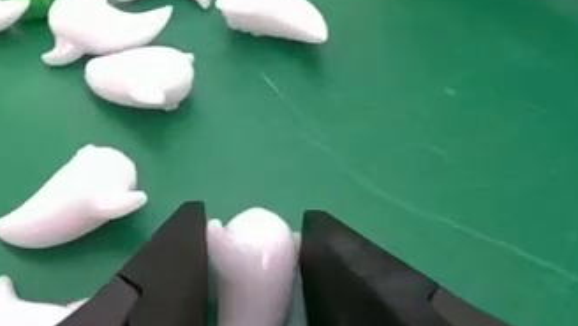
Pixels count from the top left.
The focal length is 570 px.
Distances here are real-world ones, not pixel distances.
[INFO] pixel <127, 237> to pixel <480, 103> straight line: 92 millimeters.
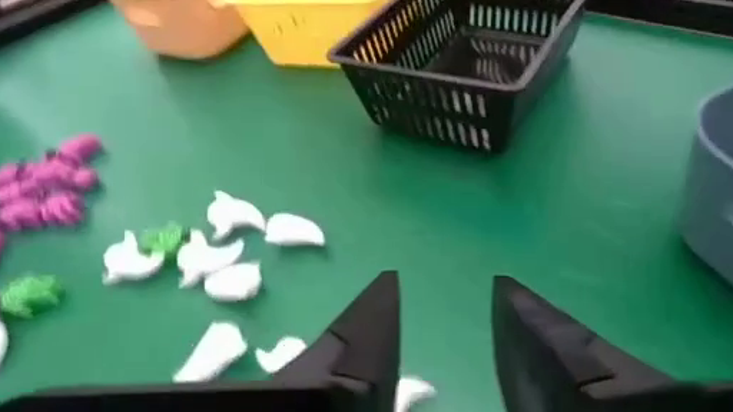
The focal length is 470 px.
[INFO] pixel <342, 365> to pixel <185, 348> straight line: 163 millimeters.
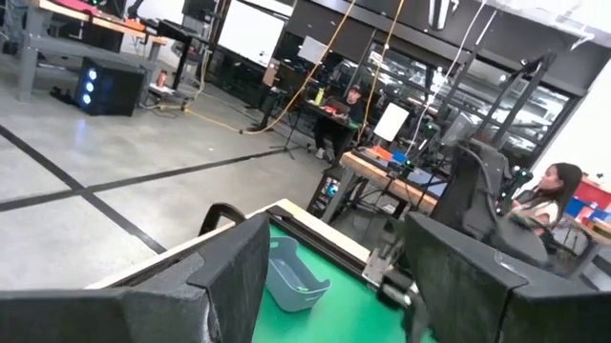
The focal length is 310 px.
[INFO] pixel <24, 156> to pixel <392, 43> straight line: 4174 millimeters.
